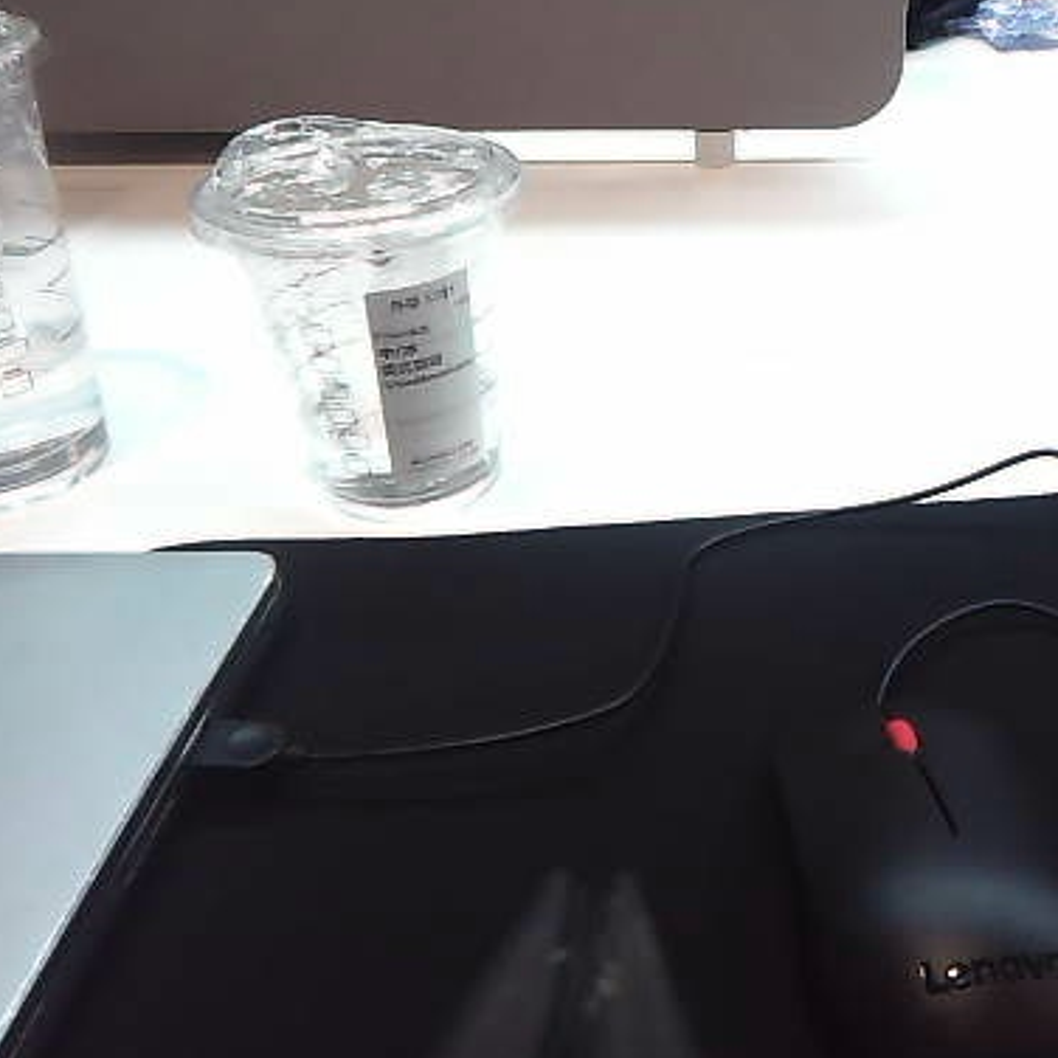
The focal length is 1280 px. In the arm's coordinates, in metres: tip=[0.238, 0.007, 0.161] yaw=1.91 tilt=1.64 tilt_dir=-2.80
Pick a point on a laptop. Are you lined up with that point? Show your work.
Laptop: pixel (4, 704)
Where the gripper would land if lowered vertically: below the image
Error right in the image ≈ -0.167 m
Error up in the image ≈ 0.170 m
Image right, in the arm's axes = (cos(yaw), sin(yaw)) = (cos(1.91), sin(1.91)) = (-0.333, 0.943)
Image up, in the arm's axes = (-sin(yaw), cos(yaw)) = (-0.943, -0.333)
Move = error right · image right + error up · image up = -0.167 · (-0.333, 0.943) + 0.170 · (-0.943, -0.333) = (-0.105, -0.214) m
Goal = tip + move = (0.238, 0.007) + (-0.105, -0.214) = (0.133, -0.207) m
Distance to move = √((-0.105)² + (-0.214)²) = 0.238 m
Lined up (within 0.02 m)? 0.238 ≥ 0.02, so no
